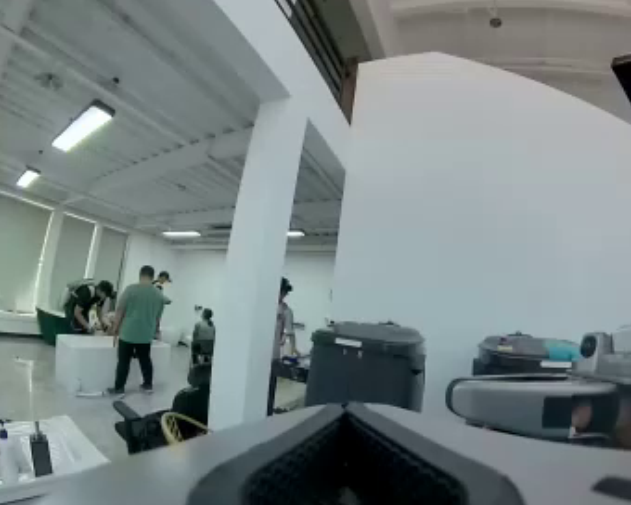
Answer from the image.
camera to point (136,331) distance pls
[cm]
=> about 308.9 centimeters
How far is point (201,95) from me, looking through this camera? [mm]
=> about 2015 millimeters
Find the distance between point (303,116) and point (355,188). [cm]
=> about 81.5 centimeters
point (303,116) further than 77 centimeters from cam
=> yes
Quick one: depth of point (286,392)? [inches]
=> about 129.3 inches
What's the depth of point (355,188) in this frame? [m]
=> about 2.348 meters
